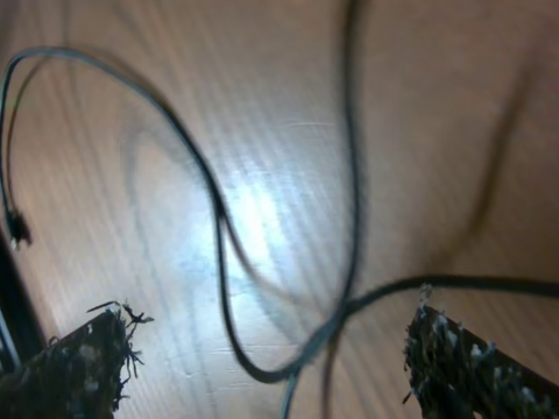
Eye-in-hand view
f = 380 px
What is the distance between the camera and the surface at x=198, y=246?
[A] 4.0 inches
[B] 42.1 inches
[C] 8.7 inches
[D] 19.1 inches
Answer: C
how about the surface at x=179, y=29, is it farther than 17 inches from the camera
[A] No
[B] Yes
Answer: A
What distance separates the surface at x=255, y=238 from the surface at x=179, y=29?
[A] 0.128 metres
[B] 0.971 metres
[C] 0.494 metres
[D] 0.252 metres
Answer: A
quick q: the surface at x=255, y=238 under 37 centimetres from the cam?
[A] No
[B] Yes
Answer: B
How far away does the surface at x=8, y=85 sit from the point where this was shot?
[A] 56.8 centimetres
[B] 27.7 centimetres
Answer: B
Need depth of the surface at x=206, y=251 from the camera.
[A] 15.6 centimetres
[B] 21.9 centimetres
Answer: B
